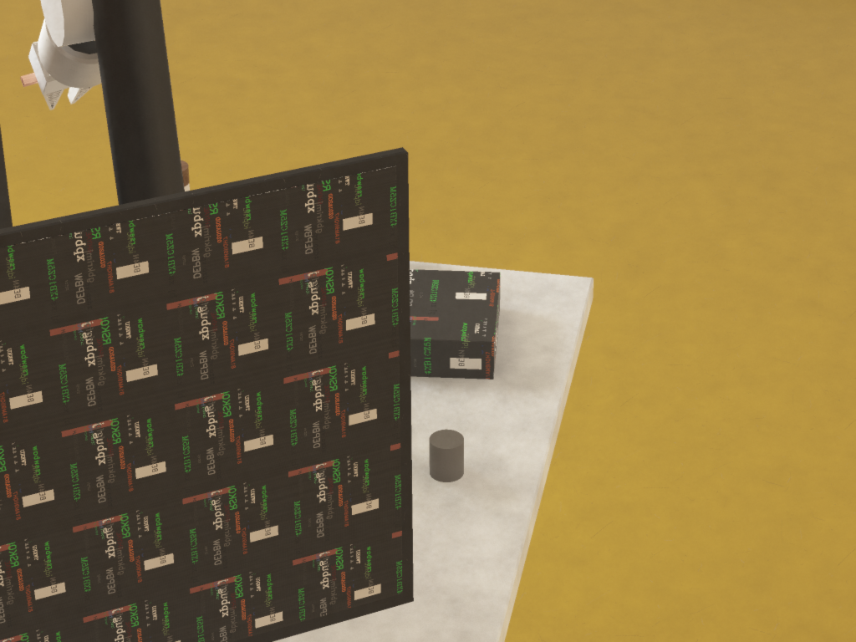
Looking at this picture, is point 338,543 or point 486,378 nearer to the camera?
point 338,543

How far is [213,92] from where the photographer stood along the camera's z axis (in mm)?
4304

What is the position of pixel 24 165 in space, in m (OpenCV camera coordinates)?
(-0.776, -0.298, 4.020)

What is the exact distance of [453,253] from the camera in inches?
146.15

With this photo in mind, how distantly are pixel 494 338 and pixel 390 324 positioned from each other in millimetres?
651

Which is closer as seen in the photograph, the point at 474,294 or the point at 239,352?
the point at 239,352

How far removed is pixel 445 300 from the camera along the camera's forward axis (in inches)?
85.41

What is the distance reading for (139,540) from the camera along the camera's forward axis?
57.43 inches

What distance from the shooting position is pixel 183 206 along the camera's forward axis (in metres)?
1.35

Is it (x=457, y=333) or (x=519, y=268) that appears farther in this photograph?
(x=519, y=268)

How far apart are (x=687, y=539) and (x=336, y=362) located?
161.7 cm

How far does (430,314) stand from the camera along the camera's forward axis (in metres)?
2.15

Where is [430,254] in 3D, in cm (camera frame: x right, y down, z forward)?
(0.4, -11.8, 371.0)

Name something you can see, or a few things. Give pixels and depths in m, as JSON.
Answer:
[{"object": "cylinder", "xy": [446, 456], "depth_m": 1.953}]

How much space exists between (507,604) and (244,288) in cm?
53.2

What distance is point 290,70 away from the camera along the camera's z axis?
4.39 meters

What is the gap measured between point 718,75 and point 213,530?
304.8cm

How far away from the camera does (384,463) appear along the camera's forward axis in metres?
1.52
